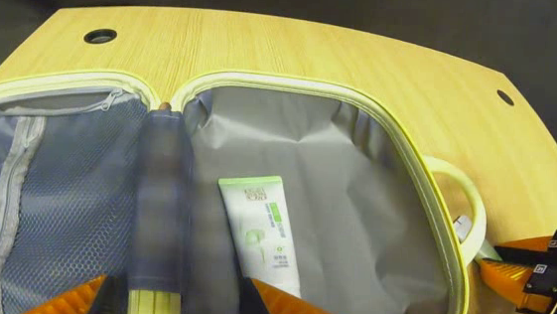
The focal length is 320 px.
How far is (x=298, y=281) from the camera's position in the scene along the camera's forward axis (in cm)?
21.8

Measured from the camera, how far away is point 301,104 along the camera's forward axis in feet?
1.078

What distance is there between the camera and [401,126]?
305 mm

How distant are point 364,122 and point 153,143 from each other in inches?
8.81

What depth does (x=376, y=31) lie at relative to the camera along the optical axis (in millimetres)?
617

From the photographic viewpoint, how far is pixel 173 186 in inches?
7.83

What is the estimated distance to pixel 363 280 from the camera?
0.829ft

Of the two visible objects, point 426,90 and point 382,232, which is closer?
point 382,232

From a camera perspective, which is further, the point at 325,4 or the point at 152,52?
the point at 325,4

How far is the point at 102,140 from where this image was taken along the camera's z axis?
0.242 m

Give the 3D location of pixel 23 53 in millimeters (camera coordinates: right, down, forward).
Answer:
(-406, -202, 371)

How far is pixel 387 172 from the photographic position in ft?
1.037

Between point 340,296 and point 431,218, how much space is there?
0.106 meters

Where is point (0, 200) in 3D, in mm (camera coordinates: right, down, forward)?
(-218, 43, 180)

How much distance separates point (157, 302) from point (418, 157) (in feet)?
0.826

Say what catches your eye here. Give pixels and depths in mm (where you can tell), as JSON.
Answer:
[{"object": "mesh pocket", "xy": [62, 203]}, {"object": "suitcase", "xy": [338, 203], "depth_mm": 303}, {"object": "wooden table", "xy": [240, 45], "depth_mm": 486}]

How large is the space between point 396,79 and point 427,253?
380 mm

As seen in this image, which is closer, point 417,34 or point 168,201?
point 168,201
